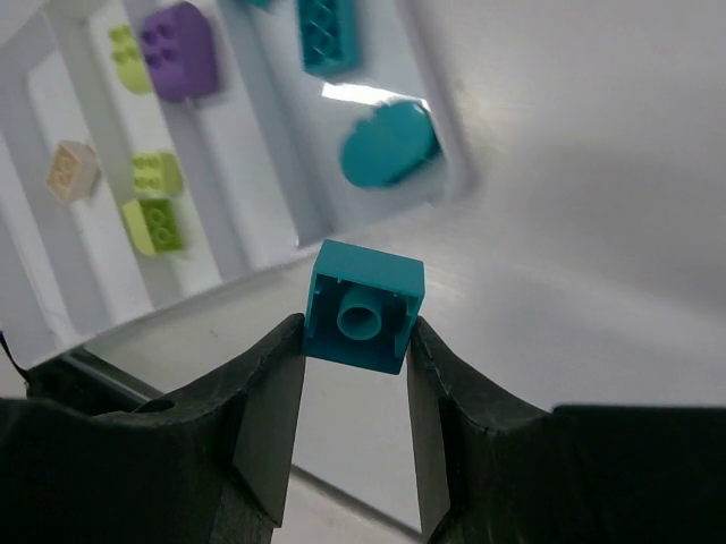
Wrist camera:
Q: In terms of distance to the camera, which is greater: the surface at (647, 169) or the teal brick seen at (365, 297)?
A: the surface at (647, 169)
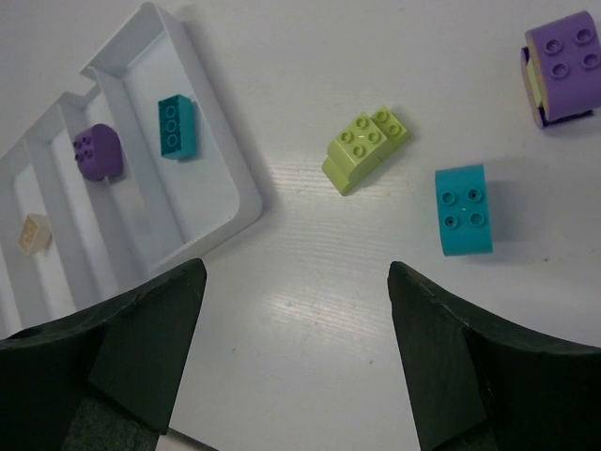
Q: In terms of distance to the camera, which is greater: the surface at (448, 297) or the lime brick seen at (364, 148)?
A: the lime brick seen at (364, 148)
